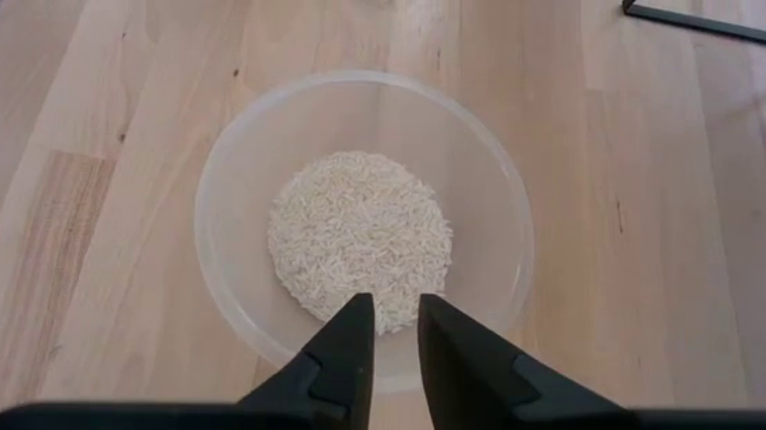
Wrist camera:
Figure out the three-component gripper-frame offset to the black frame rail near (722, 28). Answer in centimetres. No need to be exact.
28cm right, then 9cm up, then 29cm forward
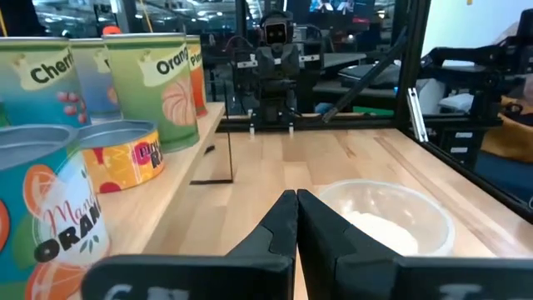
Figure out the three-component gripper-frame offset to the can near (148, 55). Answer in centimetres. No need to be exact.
10cm left, then 6cm up, then 13cm forward
